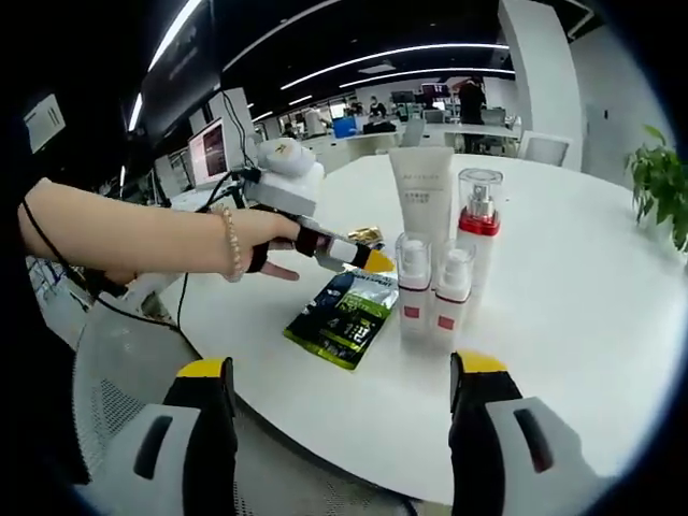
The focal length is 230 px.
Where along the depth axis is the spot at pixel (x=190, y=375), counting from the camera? That's 7.6 cm.
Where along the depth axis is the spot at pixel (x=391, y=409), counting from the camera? That's 17.7 cm.
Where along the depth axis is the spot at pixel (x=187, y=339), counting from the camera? That's 31.0 cm.
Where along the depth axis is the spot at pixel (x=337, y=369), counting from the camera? That's 22.9 cm.
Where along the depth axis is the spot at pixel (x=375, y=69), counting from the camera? That's 407.6 cm.
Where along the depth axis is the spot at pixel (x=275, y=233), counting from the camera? That's 22.1 cm.
